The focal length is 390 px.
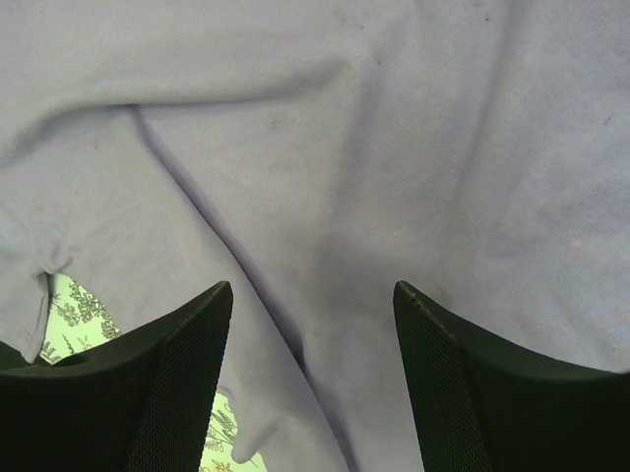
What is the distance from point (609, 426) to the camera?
0.147 ft

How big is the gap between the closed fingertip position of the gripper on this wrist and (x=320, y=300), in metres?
0.051

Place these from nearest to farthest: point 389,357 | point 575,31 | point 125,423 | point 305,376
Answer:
point 125,423 < point 575,31 < point 389,357 < point 305,376

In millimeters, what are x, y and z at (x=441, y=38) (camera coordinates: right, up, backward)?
(51, 82, -155)

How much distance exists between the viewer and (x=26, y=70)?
0.809 ft

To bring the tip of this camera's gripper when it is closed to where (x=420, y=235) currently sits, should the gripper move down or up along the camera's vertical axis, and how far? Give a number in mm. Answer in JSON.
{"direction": "up", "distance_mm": 21}

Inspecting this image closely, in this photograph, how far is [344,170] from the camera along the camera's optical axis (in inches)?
7.11

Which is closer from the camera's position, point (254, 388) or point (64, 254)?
point (254, 388)

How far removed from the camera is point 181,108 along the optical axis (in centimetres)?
20.8

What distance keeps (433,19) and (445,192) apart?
7.0 centimetres

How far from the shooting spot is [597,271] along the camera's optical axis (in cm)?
15.0

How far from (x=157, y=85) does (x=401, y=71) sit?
13.2cm

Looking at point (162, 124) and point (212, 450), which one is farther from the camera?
point (212, 450)

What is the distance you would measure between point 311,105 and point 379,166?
43 mm

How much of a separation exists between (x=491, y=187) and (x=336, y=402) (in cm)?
13.4

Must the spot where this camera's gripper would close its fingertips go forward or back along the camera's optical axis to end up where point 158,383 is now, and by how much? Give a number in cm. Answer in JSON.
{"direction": "back", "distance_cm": 6.7}

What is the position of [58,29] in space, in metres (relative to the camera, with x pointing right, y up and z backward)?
(-0.154, 0.127, -0.230)

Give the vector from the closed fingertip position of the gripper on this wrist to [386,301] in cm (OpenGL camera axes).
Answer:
(3.5, -1.0, -3.6)

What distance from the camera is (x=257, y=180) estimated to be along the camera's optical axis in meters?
0.199

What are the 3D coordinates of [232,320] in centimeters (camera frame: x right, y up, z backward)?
(-4.5, -4.4, -21.2)

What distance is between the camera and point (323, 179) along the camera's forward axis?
0.185 m

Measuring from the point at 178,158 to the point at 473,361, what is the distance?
7.44 inches

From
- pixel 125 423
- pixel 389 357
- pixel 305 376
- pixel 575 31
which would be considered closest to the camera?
pixel 125 423

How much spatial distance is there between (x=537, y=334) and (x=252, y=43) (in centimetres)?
18.5

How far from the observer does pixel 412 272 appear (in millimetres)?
178

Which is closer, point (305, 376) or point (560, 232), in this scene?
point (560, 232)

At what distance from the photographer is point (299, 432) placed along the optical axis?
20.5cm
